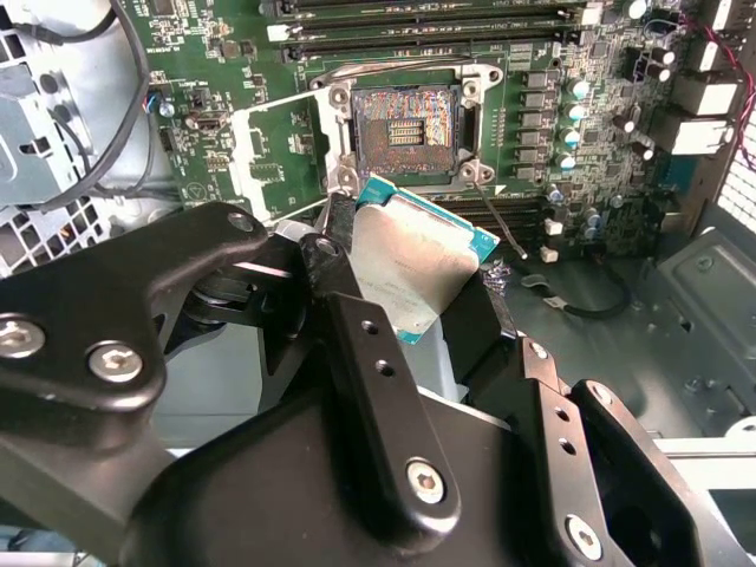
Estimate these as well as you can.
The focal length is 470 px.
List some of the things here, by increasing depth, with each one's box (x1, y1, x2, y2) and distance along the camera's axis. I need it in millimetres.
black cable: [13, 8, 117, 46]; 243 mm
green computer motherboard: [124, 0, 693, 254]; 262 mm
black cable: [511, 258, 632, 320]; 297 mm
black cable: [48, 110, 181, 202]; 303 mm

